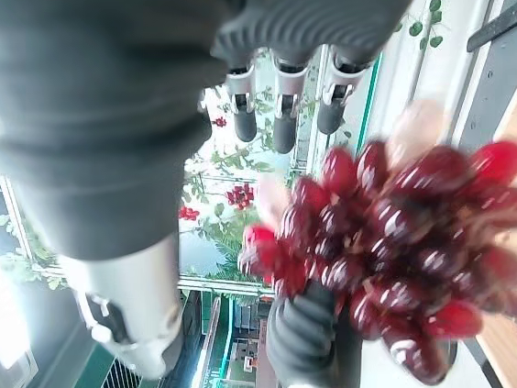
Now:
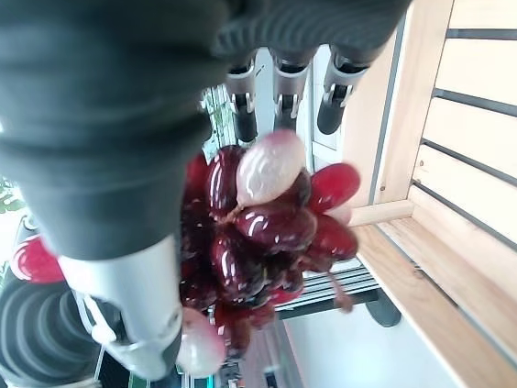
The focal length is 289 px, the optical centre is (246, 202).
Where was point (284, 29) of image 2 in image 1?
on the gripper
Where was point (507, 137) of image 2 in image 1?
out of view
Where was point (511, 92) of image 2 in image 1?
out of view
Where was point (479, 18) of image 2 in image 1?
out of view
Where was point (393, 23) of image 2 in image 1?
on the gripper
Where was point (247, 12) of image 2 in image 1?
on the gripper
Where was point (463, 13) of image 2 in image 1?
out of view
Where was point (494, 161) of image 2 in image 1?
out of view
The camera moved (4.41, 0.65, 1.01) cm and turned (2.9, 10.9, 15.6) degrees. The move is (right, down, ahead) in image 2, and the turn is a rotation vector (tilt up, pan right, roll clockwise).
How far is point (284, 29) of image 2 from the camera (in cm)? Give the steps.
In image 1: it moves with the camera, so can't triangulate
Depth by eye ≈ 7.1 cm
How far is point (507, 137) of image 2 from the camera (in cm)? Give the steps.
In image 1: out of view, so can't triangulate
Depth by eye ≈ 31.0 cm
